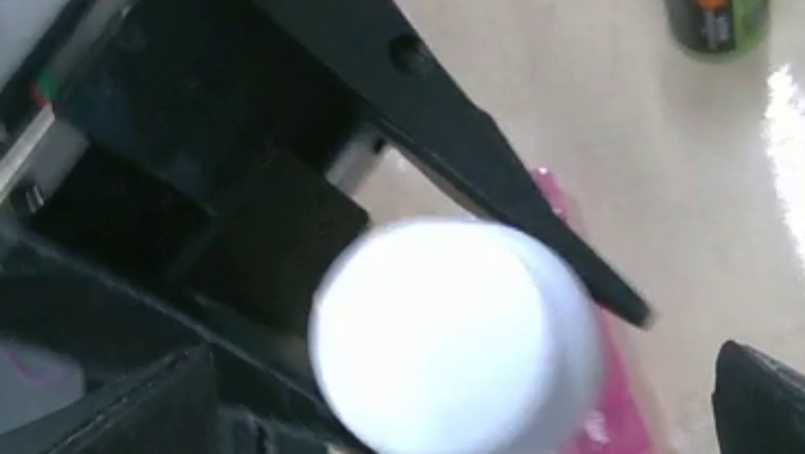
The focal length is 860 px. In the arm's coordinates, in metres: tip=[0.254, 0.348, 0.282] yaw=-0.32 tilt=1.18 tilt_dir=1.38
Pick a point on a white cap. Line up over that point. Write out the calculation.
White cap: pixel (457, 350)
Going straight down, the gripper lands at: (462, 363)
Gap right in the picture ≈ 0.005 m
Gap up in the picture ≈ 0.000 m
Picture right, in the arm's axes = (cos(yaw), sin(yaw)) = (cos(-0.32), sin(-0.32)) = (0.949, -0.315)
Picture up, in the arm's axes = (-sin(yaw), cos(yaw)) = (0.315, 0.949)
Move = gap right × picture right + gap up × picture up = 0.005 × (0.949, -0.315) + 0.000 × (0.315, 0.949) = (0.005, -0.002) m
New position = tip + move = (0.254, 0.348) + (0.005, -0.002) = (0.259, 0.346) m
Length of the move = √(0.005² + (-0.002)²) = 0.005 m
Lined up before the move (within 0.02 m)? 0.005 < 0.02, so yes
